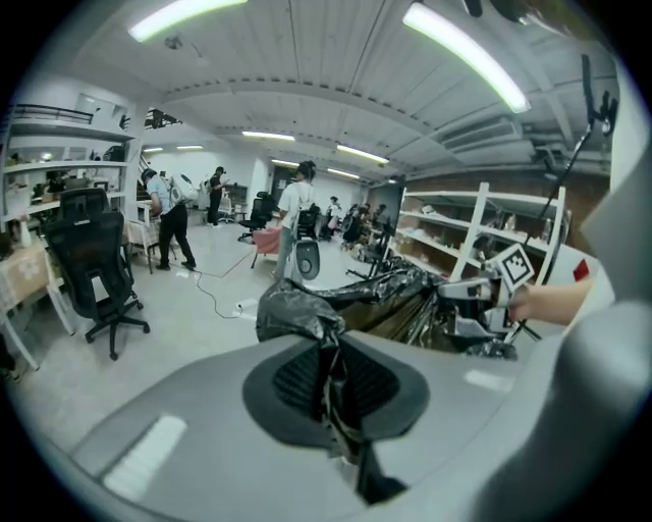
> How far back from the lens is pixel (x=418, y=169)? Report lengths in m. Number only.
3.88
> Camera-wise, pixel (x=399, y=146) or pixel (x=197, y=244), which is closer?
pixel (x=197, y=244)
> From where this photo was taken, how far away is pixel (x=404, y=146)? Report lengths in m. Number only.
2.86
